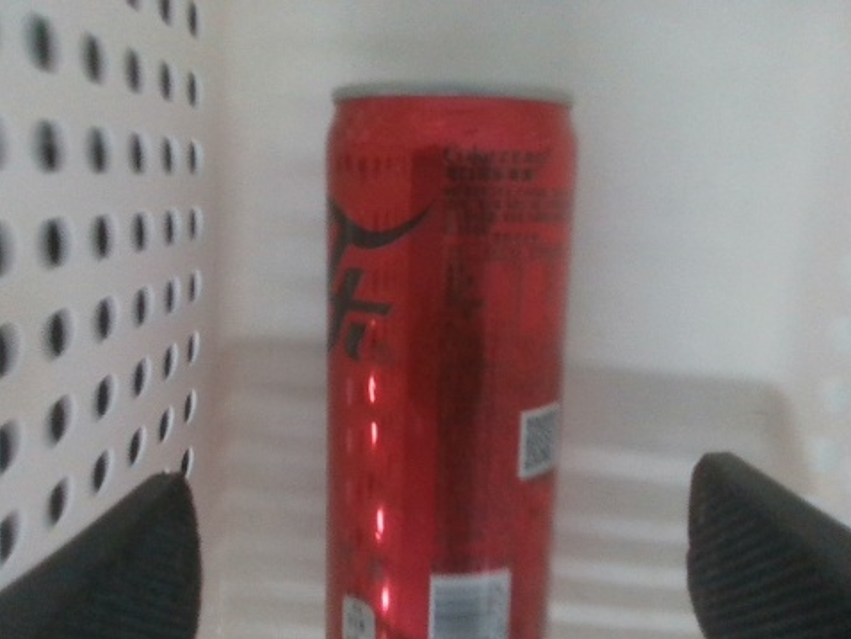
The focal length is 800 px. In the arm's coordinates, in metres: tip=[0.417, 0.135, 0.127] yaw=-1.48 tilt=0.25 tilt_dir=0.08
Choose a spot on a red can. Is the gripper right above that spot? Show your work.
Red can: pixel (451, 356)
Spot straight below the gripper: (443, 437)
Offset right in the picture ≈ 0.003 m
Offset up in the picture ≈ 0.018 m
Picture right, in the arm's axes = (cos(yaw), sin(yaw)) = (cos(-1.48), sin(-1.48)) = (0.091, -0.996)
Picture up, in the arm's axes = (-sin(yaw), cos(yaw)) = (0.996, 0.091)
Move = offset right × picture right + offset up × picture up = 0.003 × (0.091, -0.996) + 0.018 × (0.996, 0.091) = (0.018, -0.001) m
Goal = tip + move = (0.417, 0.135) + (0.018, -0.001) = (0.435, 0.134) m
Length of the move = √(0.018² + (-0.001)²) = 0.018 m
Lined up (within 0.02 m)? 0.018 < 0.02, so yes
